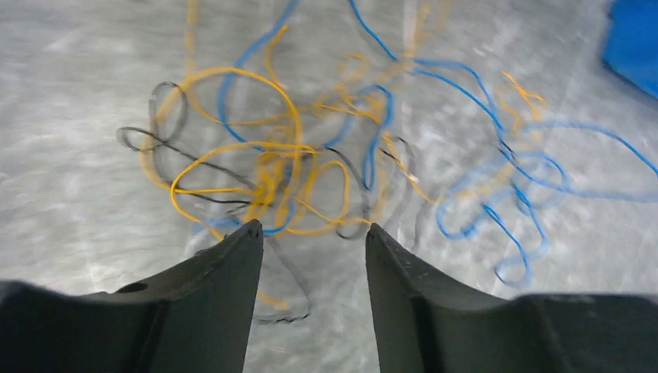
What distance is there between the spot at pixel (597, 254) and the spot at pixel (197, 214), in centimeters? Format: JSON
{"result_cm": 43.9}
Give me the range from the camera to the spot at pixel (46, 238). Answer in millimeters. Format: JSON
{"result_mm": 191}
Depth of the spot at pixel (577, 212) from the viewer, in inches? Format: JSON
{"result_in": 14.2}
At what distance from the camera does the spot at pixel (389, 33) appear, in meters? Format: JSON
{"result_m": 0.249}
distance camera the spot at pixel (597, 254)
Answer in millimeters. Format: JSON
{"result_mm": 387}
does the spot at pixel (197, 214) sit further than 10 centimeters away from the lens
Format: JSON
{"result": true}
